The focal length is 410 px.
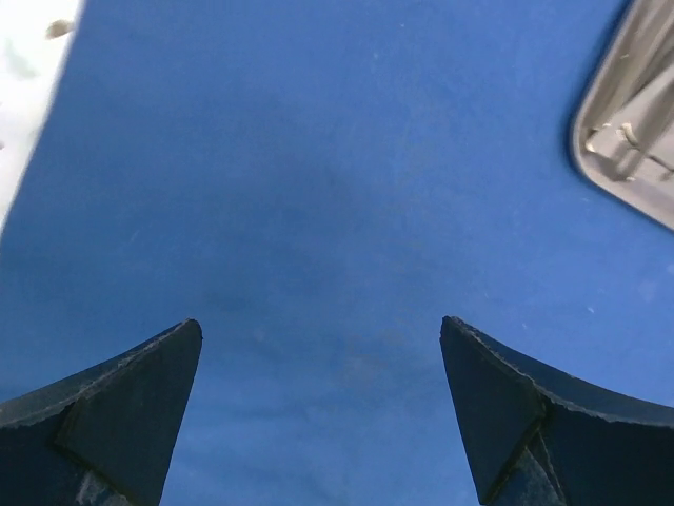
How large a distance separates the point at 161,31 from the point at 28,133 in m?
0.078

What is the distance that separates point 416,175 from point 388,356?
118 millimetres

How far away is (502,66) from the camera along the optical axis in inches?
9.31

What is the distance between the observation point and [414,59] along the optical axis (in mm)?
224

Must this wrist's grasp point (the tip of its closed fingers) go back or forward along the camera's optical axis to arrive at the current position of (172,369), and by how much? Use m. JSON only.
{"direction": "back", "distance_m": 0.027}

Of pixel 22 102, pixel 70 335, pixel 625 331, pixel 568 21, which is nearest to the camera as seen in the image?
pixel 22 102

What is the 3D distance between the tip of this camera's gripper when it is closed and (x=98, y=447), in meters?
0.079

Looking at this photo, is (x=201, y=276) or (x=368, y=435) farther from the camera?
(x=368, y=435)

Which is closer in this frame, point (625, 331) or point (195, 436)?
point (195, 436)

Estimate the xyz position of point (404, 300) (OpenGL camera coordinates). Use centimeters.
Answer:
(3.9, -2.8, -26.2)

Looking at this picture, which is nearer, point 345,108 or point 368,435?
point 345,108

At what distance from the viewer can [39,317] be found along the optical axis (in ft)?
0.689

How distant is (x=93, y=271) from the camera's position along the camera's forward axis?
211 mm

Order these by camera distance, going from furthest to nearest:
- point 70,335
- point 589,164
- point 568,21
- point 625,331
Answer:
1. point 625,331
2. point 589,164
3. point 568,21
4. point 70,335

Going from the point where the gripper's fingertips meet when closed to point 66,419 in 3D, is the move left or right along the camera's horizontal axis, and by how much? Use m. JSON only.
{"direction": "left", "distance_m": 0.042}

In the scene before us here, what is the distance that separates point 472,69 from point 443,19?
0.031 metres

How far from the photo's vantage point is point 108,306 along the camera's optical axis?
0.711 ft

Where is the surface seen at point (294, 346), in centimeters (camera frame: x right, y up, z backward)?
(-3.0, -5.4, -24.8)

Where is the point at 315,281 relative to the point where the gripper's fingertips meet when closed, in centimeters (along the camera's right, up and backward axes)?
(-0.9, 0.9, -9.3)

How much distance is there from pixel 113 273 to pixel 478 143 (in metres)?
0.217

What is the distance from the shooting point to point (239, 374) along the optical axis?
24.4 centimetres

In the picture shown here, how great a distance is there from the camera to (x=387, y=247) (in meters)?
0.249

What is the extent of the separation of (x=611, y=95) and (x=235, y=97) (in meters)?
0.228

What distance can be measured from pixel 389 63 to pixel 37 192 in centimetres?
19.0

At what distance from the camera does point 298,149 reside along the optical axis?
0.221 meters

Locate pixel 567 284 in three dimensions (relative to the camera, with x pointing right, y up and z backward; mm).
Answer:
(156, -19, -285)

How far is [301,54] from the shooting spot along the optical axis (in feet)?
0.688
